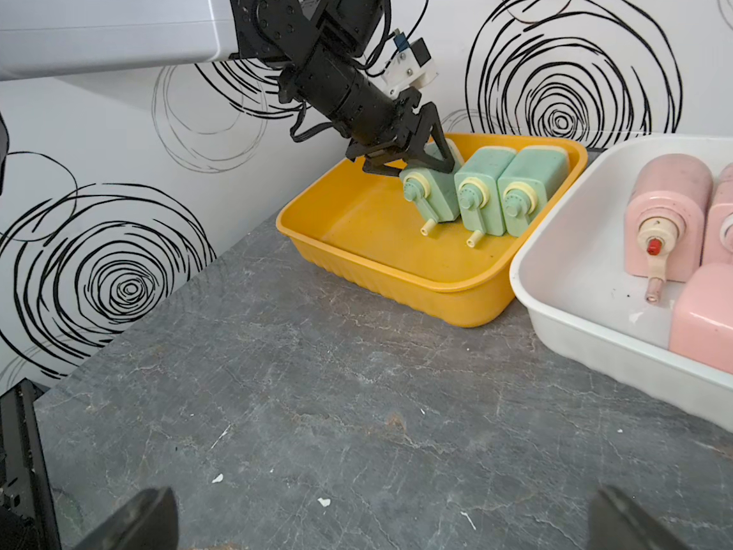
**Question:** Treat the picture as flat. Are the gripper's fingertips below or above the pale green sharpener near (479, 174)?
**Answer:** below

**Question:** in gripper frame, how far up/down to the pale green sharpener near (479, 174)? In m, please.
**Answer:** 0.039 m down

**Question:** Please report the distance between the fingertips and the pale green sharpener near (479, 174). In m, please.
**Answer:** 0.415 m

